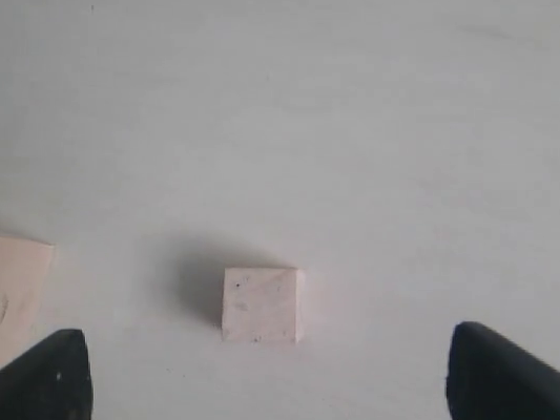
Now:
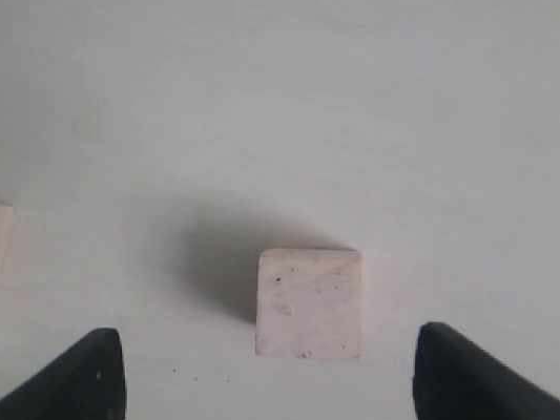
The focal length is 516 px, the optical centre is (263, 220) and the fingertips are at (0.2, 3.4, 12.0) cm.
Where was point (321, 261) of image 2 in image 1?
[268, 271]
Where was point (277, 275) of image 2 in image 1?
[237, 282]
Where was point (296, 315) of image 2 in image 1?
[251, 310]
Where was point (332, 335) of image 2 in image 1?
[276, 324]
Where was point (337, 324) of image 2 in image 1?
[279, 316]
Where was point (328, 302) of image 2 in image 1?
[273, 300]
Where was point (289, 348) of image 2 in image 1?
[245, 334]
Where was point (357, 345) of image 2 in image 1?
[293, 331]
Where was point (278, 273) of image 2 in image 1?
[238, 280]
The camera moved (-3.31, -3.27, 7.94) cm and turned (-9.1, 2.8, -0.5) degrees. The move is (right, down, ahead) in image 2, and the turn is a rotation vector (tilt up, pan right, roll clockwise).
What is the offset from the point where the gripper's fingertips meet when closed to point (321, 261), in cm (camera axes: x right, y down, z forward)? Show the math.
In image 1: (268, 271)
Lens distortion: small
Without the rotation = (268, 271) rotated by (9.1, -2.8, 0.5) degrees = (243, 189)
Shift in x = 243 − 321 = -78 px
Pixels from centre = 243 − 263 = -20 px
Depth = (focal length × move right − pixels from centre × move ahead) ÷ shift = (516 × (-3.31) − (-20) × 7.94) ÷ (-78) = (-1707.96 − (-158.8)) ÷ (-78) = -1549.16 ÷ (-78) = 19.9 cm
Right of the camera = (x − centre x) × depth ÷ focal length = (321 − 263) × 19.9 ÷ 516 = 2.2 cm
Down from the camera = (y − centre y) × depth ÷ focal length = (261 − 220) × 19.9 ÷ 516 = 1.6 cm
Offset = (right, down, depth) − fingertips = (2.2, 1.6, 19.9) − (0.2, 3.4, 12.0) = (2.0, -1.8, 7.9) cm
Would closing now pinch that exact spot? no
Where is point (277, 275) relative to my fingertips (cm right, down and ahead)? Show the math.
In image 1: (237, 282)
Lens distortion: small
Without the rotation = (237, 282) rotated by (9.1, -2.8, 0.5) degrees = (212, 199)
Shift in y = 199 − 275 = -76 px
Pixels from centre = 199 − 220 = -21 px
Depth = (focal length × move down − pixels from centre × move ahead) ÷ shift = (516 × (-3.27) − (-21) × 7.94) ÷ (-76) = (-1687.32 − (-166.74)) ÷ (-76) = -1520.58 ÷ (-76) = 20.0 cm
Right of the camera = (x − centre x) × depth ÷ focal length = (277 − 263) × 20.0 ÷ 516 = 0.5 cm
Down from the camera = (y − centre y) × depth ÷ focal length = (275 − 220) × 20.0 ÷ 516 = 2.1 cm
Offset = (right, down, depth) − fingertips = (0.5, 2.1, 20.0) − (0.2, 3.4, 12.0) = (0.3, -1.3, 8.0) cm
Would closing now pinch that exact spot? no
